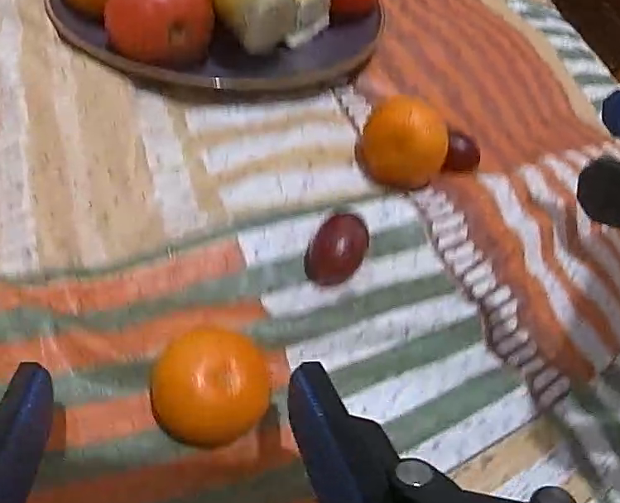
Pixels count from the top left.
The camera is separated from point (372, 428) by 0.10 metres.
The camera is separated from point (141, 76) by 0.21 metres.
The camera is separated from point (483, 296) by 0.19 metres.
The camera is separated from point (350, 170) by 0.22 metres.
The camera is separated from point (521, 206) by 0.22 metres.
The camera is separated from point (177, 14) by 0.20 metres.
